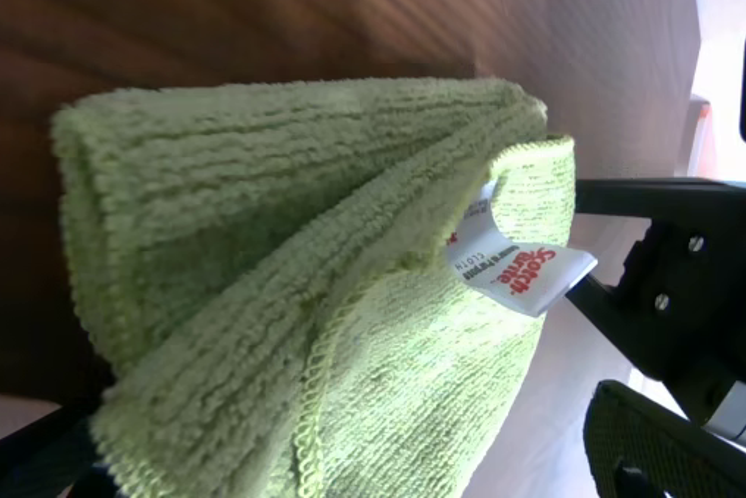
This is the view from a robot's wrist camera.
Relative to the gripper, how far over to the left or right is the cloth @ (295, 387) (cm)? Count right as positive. -1.1
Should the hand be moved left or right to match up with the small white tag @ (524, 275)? right
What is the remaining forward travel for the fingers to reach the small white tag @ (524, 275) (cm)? 4.1
